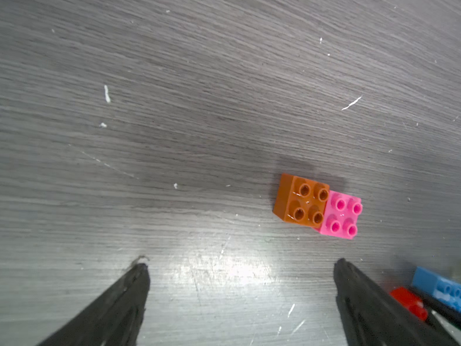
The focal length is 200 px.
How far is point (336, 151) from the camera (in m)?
0.169
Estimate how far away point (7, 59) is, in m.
0.106
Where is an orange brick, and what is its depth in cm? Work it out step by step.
Pixel: (302, 198)
Endpoints: (277, 195), (324, 207)
Size in the image = √((324 - 277)² + (207 - 195)²) = 49 px
True size ≈ 3.5 cm
Distance = focal length × true size / size in the image = 200 × 3.5 / 49 = 14.3 cm
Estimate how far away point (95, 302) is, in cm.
6.8
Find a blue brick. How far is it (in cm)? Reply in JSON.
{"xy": [458, 296], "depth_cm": 18.1}
